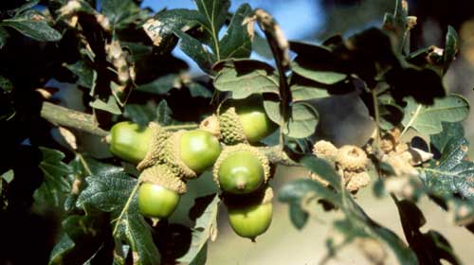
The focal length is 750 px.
Quick one: depth of the green acorn at [159, 192] in inches? No need to be exact. Tell me briefly. Answer: It's roughly 12 inches from the lens.
dist the lobed leaf at [434, 114] to the acorn cap at [242, 149] in inches? No need to be exact. Tell me briefly. Answer: 3 inches
Q: distance between the cluster of acorn at [200, 156] and the green acorn at [159, 192] in inches? No need to be exact. Tell me briefly. Answer: About 1 inch apart.
Compute the depth of the lobed leaf at [434, 114] in camera coordinates. Give it in inches. No need to be exact. Tell me briefly. Answer: 13 inches from the camera.
